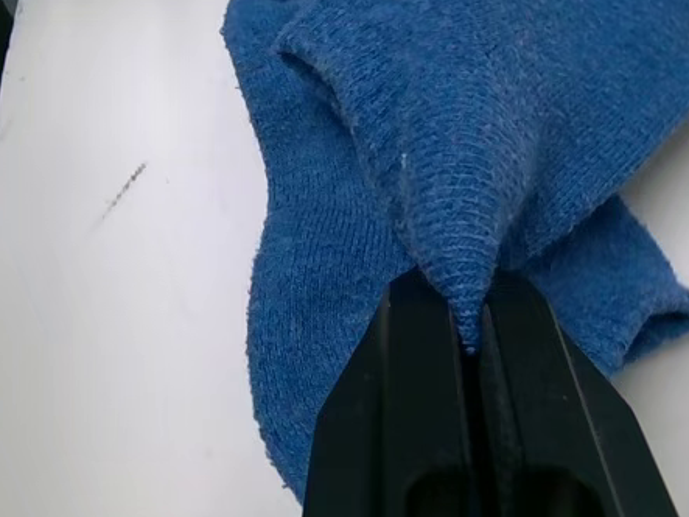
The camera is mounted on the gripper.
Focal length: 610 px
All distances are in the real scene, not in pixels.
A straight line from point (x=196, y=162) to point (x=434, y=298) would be 10 cm long.
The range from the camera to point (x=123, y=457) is 13 cm.
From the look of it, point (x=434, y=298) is 8 cm from the camera.
